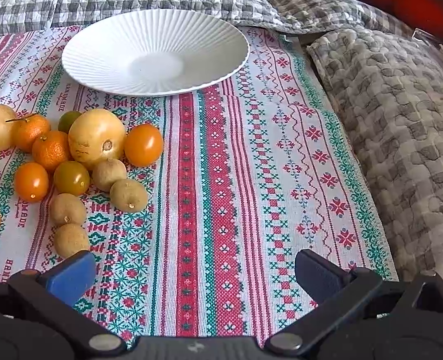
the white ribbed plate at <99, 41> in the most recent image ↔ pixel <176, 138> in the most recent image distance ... 0.182 meters
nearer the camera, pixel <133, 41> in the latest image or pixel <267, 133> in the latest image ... Pixel <267, 133> in the latest image
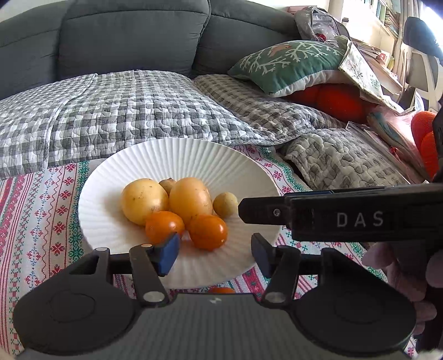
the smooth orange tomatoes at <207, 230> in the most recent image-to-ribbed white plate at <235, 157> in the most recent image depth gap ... 0.103 meters
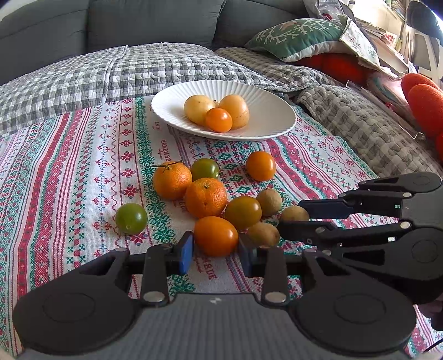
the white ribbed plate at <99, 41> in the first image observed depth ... 0.335 meters
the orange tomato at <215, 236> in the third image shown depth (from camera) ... 0.145 meters
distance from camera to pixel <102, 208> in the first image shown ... 0.225 meters
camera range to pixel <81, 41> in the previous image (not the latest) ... 0.490 meters
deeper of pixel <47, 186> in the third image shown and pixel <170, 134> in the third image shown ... Pixel <170, 134> in the third image shown
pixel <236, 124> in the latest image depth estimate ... 0.275 meters
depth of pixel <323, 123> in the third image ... 0.369 meters
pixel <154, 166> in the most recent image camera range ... 0.228 meters
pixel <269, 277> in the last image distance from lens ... 0.075 meters
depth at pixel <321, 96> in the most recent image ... 0.375 meters
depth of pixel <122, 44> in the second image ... 0.549 meters
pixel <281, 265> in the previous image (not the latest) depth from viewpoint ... 0.084 meters
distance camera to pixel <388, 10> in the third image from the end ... 0.468 meters
